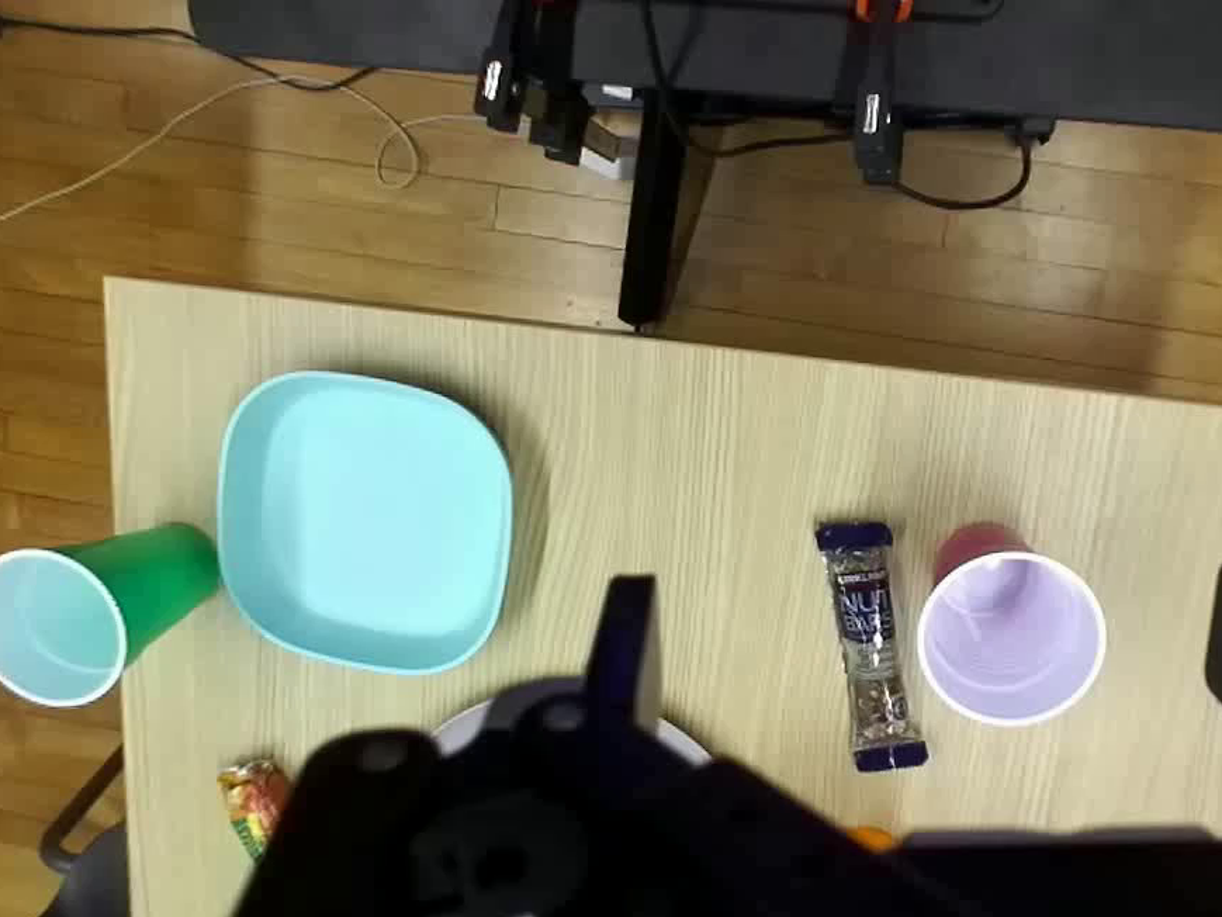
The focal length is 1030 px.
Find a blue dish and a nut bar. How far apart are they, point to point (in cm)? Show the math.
Blue dish: pixel (370, 522), depth ≈ 66.3 cm
Nut bar: pixel (872, 650), depth ≈ 63.5 cm
Difference across the image ≈ 32.9 cm
Depth difference = 66.3 - 63.5 = 2.8 cm
Total distance = √(difference across the image² + depth difference²) = √(32.9² + 2.8²) = 33.0 cm
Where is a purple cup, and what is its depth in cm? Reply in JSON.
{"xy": [1014, 639], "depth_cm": 59.2}
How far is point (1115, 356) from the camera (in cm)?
136.3
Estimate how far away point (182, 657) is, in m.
0.699
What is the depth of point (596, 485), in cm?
64.5
